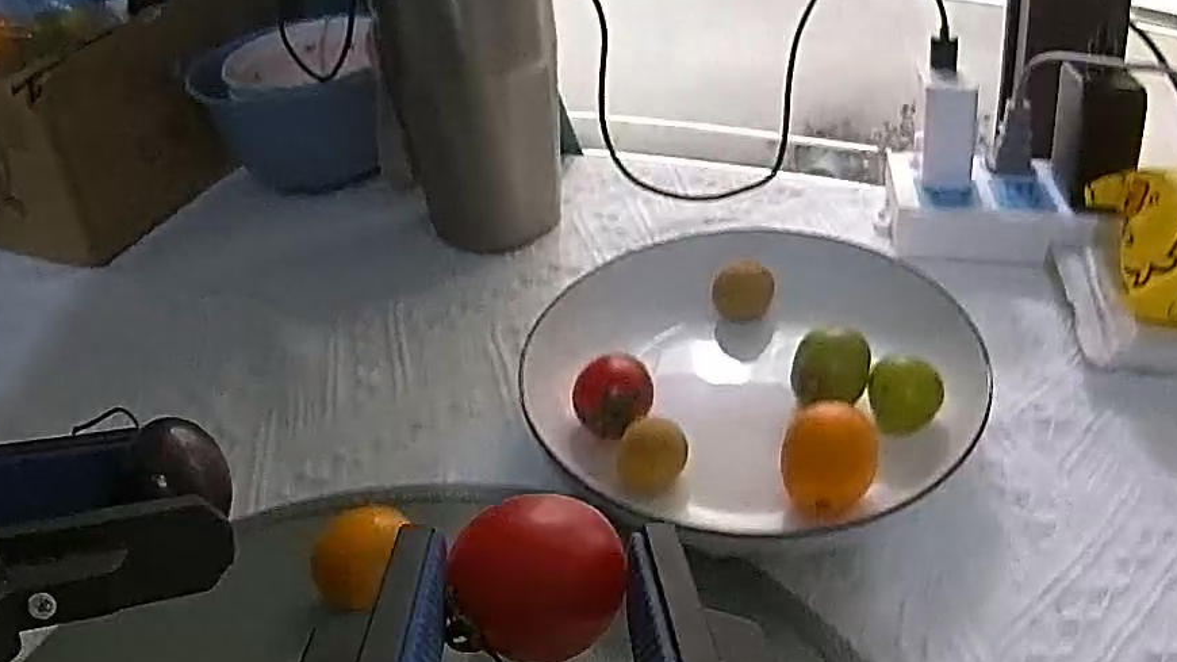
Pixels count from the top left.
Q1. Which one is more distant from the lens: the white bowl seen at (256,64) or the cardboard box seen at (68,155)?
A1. white bowl

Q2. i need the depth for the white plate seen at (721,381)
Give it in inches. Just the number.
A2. 12.9

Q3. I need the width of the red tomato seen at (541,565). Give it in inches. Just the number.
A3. 1.0

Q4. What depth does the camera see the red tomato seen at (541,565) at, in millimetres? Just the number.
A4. 116

